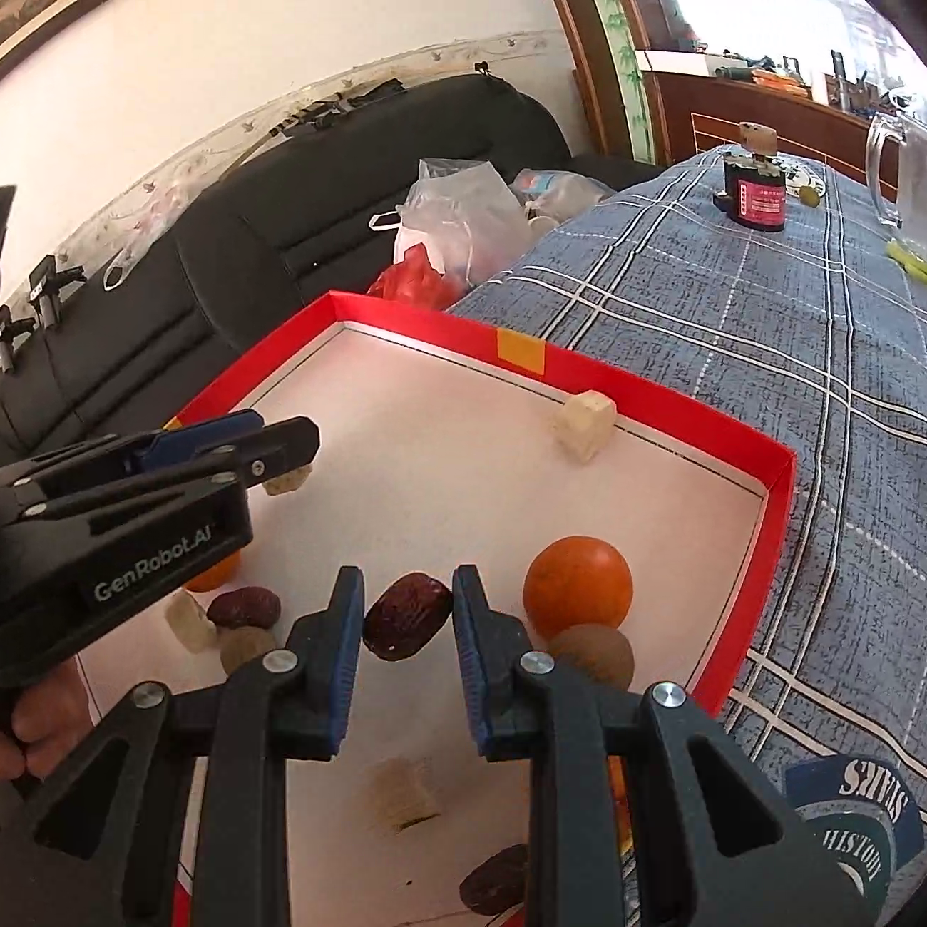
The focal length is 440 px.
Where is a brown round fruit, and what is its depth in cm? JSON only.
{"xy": [595, 653], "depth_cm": 9.1}
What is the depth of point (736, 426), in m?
0.121
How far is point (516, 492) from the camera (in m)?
0.164
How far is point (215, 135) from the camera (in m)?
0.797
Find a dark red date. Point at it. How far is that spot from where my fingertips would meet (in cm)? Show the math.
Where the fingertips would meet: pixel (407, 592), depth: about 12.9 cm
Dark red date: pixel (408, 617), depth: about 11.4 cm
Forward = object depth - fingertip depth = 11.4 - 12.9 = -1.5 cm
Right of the fingertips: about 0.0 cm
Down from the fingertips: about 0.3 cm
Straight-line distance = sqrt(forward^2 + right^2 + down^2) = sqrt((-1.5)^2 + 0.0^2 + 0.3^2) = 1.5 cm
